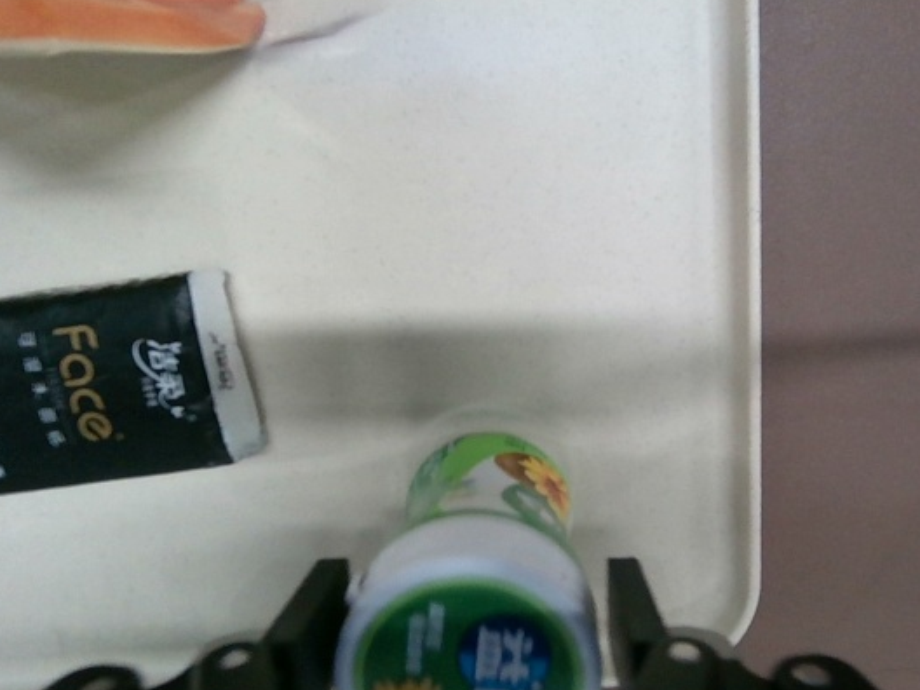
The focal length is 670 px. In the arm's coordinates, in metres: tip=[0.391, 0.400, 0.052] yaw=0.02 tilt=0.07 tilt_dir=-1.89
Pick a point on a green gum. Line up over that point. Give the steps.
Green gum: at (478, 631)
Where the gripper would land: (483, 581)
Offset right in the image: about 0.001 m
Offset up in the image: about 0.004 m
Image right, in the arm's axes = (cos(yaw), sin(yaw)) = (cos(0.02), sin(0.02)) = (1.000, 0.020)
Image up, in the arm's axes = (-sin(yaw), cos(yaw)) = (-0.020, 1.000)
Move = offset right * image right + offset up * image up = 0.001 * (1.000, 0.020) + 0.004 * (-0.020, 1.000) = (0.001, 0.004) m
Target = tip + move = (0.391, 0.400) + (0.001, 0.004) = (0.392, 0.404) m
Distance to move = sqrt(0.001^2 + 0.004^2) = 0.004 m
Already lined up (within 0.02 m)? 0.004 < 0.02, so yes
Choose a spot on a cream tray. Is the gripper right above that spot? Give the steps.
Cream tray: at (535, 161)
Where the gripper would land: (483, 581)
Offset right in the image: about 0.014 m
Offset up in the image: about 0.099 m
Image right, in the arm's axes = (cos(yaw), sin(yaw)) = (cos(0.02), sin(0.02)) = (1.000, 0.020)
Image up, in the arm's axes = (-sin(yaw), cos(yaw)) = (-0.020, 1.000)
Move = offset right * image right + offset up * image up = 0.014 * (1.000, 0.020) + 0.099 * (-0.020, 1.000) = (0.012, 0.099) m
Target = tip + move = (0.391, 0.400) + (0.012, 0.099) = (0.403, 0.499) m
Distance to move = sqrt(0.012^2 + 0.099^2) = 0.100 m
Lined up (within 0.02 m)? 0.100 >= 0.02, so no
